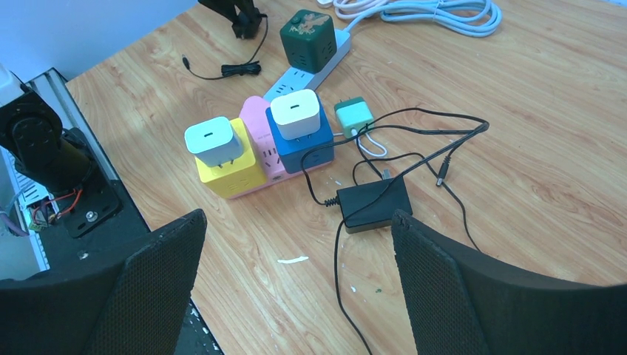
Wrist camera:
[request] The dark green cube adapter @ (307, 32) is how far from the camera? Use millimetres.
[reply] 409
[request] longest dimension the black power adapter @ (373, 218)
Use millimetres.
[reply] 71
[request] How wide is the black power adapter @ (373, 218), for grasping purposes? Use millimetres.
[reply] 48
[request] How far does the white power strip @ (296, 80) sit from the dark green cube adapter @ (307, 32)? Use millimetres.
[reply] 68
